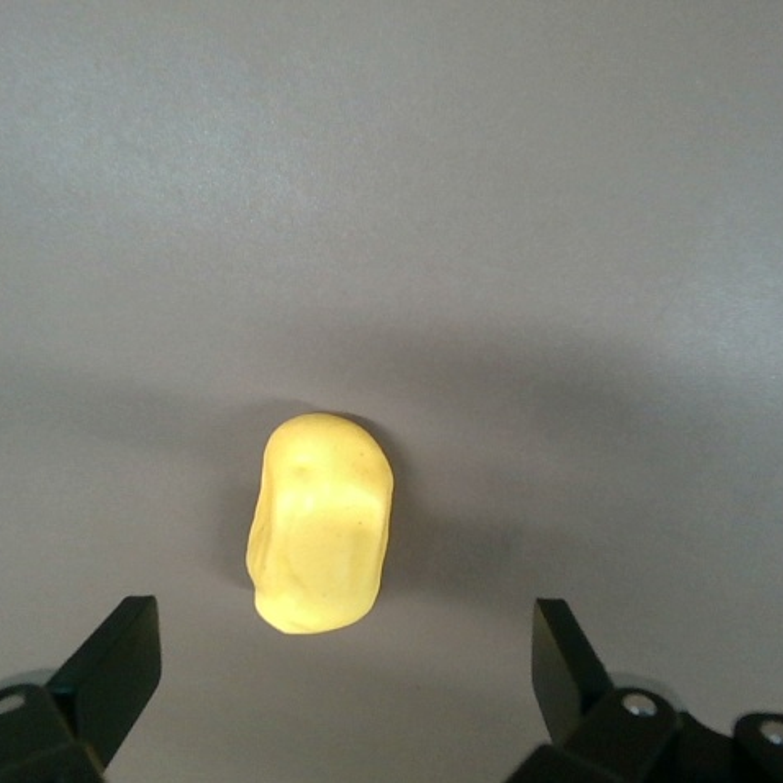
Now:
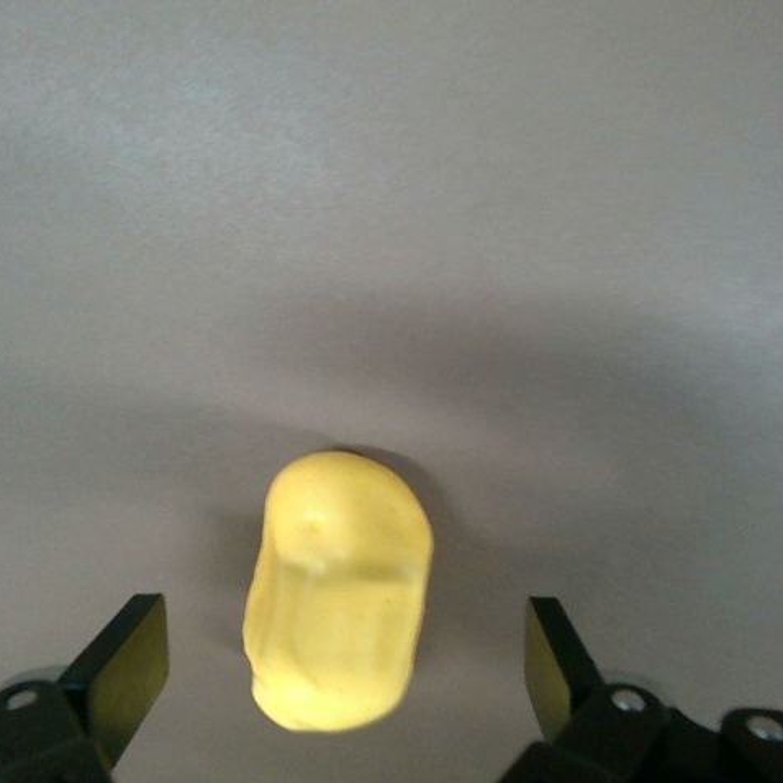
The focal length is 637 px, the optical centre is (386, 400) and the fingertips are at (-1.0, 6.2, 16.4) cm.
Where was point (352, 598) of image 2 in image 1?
[332, 522]
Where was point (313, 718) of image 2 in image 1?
[304, 619]
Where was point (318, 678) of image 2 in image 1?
[307, 585]
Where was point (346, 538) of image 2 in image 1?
[327, 475]
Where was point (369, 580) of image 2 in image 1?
[345, 508]
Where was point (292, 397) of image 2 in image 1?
[283, 375]
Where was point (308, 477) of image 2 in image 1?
[297, 431]
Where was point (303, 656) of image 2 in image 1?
[295, 567]
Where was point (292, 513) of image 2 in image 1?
[285, 458]
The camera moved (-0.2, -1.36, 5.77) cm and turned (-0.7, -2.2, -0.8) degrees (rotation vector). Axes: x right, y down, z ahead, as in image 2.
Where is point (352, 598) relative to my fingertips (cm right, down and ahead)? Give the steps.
Match in image 1: (332, 522)
Lens distortion: small
Corrected for the turn = (332, 522) rotated by (0.7, 2.2, 0.8) degrees = (355, 513)
Disparity in y = 513 - 598 = -85 px
Pixels from centre = 513 - 400 = 113 px
Depth = (focal length * move down - pixels from centre * move ahead) / disparity = (637 * (-1.36) - 113 * 5.77) / (-85) = (-866.32 - 652.01) / (-85) = -1518.33 / (-85) = 17.9 cm
Right of the camera = (x - centre x) * depth / focal length = (352 - 386) * 17.9 / 637 = -1.0 cm
Down from the camera = (y - centre y) * depth / focal length = (598 - 400) * 17.9 / 637 = 5.6 cm
From the fingertips = (right, down, depth) - fingertips = (-1.0, 5.6, 17.9) - (-1.0, 6.2, 16.4) = (0.0, -0.6, 1.5) cm
Would the fingertips close on that exact spot? no
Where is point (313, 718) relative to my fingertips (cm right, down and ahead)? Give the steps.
Match in image 1: (304, 619)
Lens distortion: small
Corrected for the turn = (304, 619) rotated by (0.7, 2.2, 0.8) degrees = (326, 608)
Disparity in y = 608 - 718 = -110 px
Pixels from centre = 608 - 400 = 208 px
Depth = (focal length * move down - pixels from centre * move ahead) / disparity = (637 * (-1.36) - 208 * 5.77) / (-110) = (-866.32 - 1200.16) / (-110) = -2066.48 / (-110) = 18.8 cm
Right of the camera = (x - centre x) * depth / focal length = (313 - 386) * 18.8 / 637 = -2.2 cm
Down from the camera = (y - centre y) * depth / focal length = (718 - 400) * 18.8 / 637 = 9.4 cm
From the fingertips = (right, down, depth) - fingertips = (-2.2, 9.4, 18.8) - (-1.0, 6.2, 16.4) = (-1.2, 3.2, 2.4) cm
Would the fingertips close on that exact spot? no
